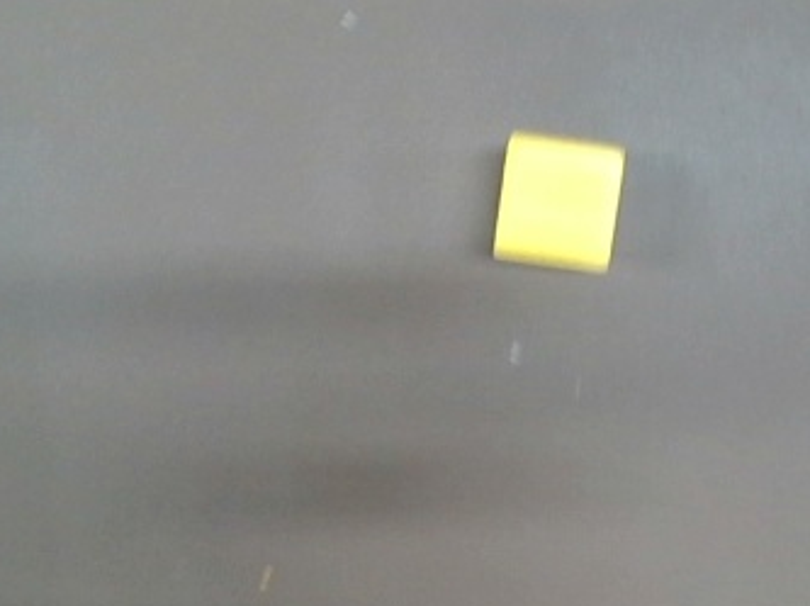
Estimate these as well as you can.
**Can you estimate how wide the block actually is? I need it in cm. Answer in JSON.**
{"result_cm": 4.9}

**I want to know how far the block is from the camera. I need it in cm. Answer in JSON.**
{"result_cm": 40.1}

